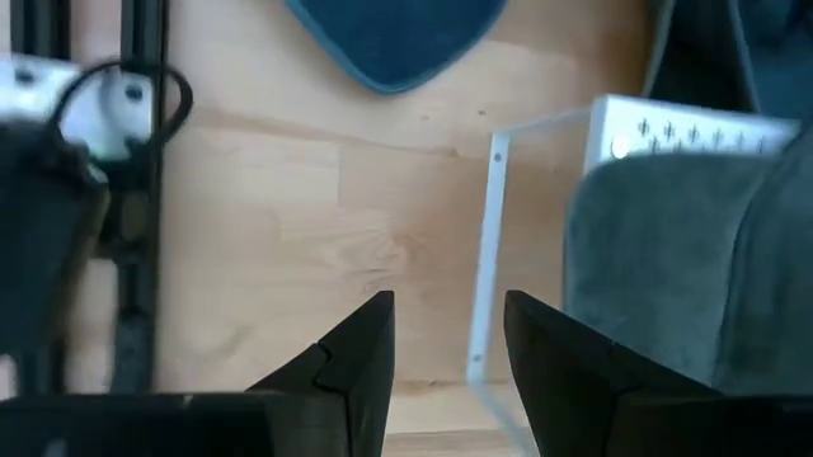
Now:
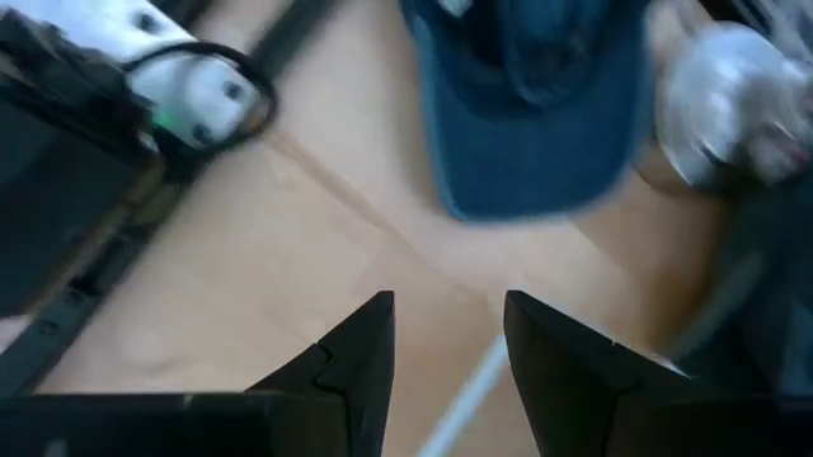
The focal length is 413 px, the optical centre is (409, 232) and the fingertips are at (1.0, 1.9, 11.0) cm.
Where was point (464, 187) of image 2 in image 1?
[372, 64]
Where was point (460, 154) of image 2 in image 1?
[352, 32]
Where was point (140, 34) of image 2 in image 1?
[32, 91]
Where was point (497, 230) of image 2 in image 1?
[430, 85]
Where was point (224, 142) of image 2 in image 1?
[156, 140]
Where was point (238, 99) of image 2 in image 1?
[143, 96]
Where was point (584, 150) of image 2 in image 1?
out of view
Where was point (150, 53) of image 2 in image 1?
[59, 102]
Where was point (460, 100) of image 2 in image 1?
out of view
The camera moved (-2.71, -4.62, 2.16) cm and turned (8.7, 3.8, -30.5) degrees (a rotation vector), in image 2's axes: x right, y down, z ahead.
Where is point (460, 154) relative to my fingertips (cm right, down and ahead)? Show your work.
Same point in image 1: (352, 32)
Lens distortion: small
With the camera's turn undone = (352, 32) rotated by (-8.7, -3.8, 30.5) degrees = (417, 94)
Disparity in y = 94 − 154 = -60 px
Pixels from centre = 94 − 232 = -138 px
Depth = (focal length × move down − pixels from centre × move ahead) / disparity = (413 × (-4.62) − (-138) × 2.16) / (-60) = (-1908.06 − (-298.08)) / (-60) = -1609.98 / (-60) = 26.8 cm
Right of the camera = (x − centre x) × depth / focal length = (460 − 409) × 26.8 / 413 = 3.3 cm
Down from the camera = (y − centre y) × depth / focal length = (154 − 232) × 26.8 / 413 = -5.1 cm
From the fingertips = (right, down, depth) − fingertips = (3.3, -5.1, 26.8) − (1.0, 1.9, 11.0) = (2.3, -7.0, 15.8) cm
Between the fingers? no
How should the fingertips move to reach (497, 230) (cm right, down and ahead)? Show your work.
Same point in image 1: (430, 85)
Lens distortion: small
With the camera's turn undone = (430, 85) rotated by (-8.7, -3.8, 30.5) degrees = (456, 173)
Disparity in y = 173 − 230 = -57 px
Pixels from centre = 173 − 232 = -59 px
Depth = (focal length × move down − pixels from centre × move ahead) / disparity = (413 × (-4.62) − (-59) × 2.16) / (-57) = (-1908.06 − (-127.44)) / (-57) = -1780.62 / (-57) = 31.2 cm
Right of the camera = (x − centre x) × depth / focal length = (497 − 409) × 31.2 / 413 = 6.6 cm
Down from the camera = (y − centre y) × depth / focal length = (230 − 232) × 31.2 / 413 = -0.2 cm
From the fingertips = (right, down, depth) − fingertips = (6.6, -0.2, 31.2) − (1.0, 1.9, 11.0) = (5.6, -2.1, 20.2) cm
Between the fingers? no
